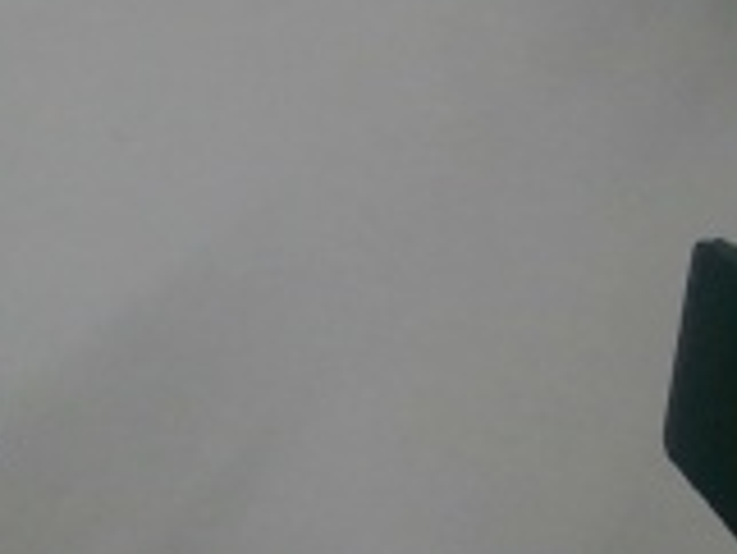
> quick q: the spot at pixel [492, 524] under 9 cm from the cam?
No
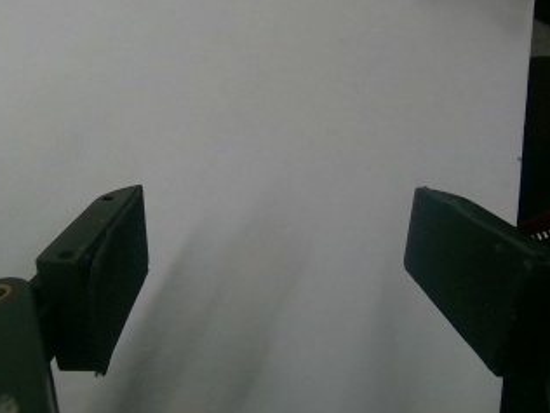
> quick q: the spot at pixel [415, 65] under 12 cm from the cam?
No
